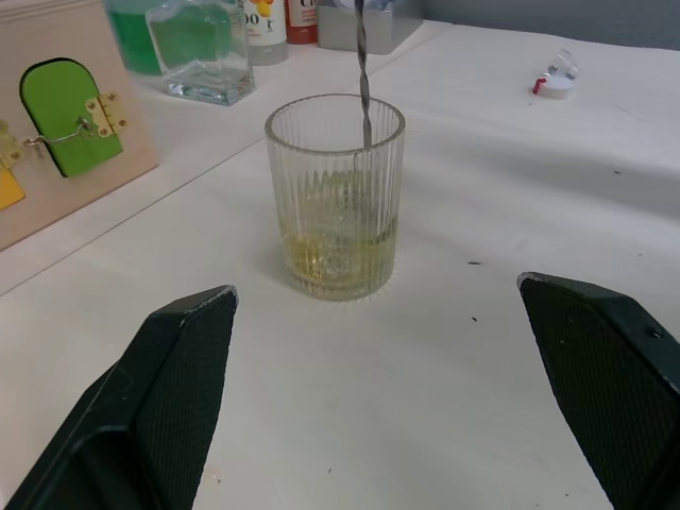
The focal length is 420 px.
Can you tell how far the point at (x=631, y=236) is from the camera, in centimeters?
About 27.2 cm
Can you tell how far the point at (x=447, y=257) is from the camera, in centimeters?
About 26.4 cm
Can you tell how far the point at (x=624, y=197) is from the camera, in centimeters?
About 30.4 cm
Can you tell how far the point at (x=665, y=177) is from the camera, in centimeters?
About 32.1 cm
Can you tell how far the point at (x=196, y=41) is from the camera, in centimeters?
About 42.0 cm
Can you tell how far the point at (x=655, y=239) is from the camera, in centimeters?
About 26.8 cm
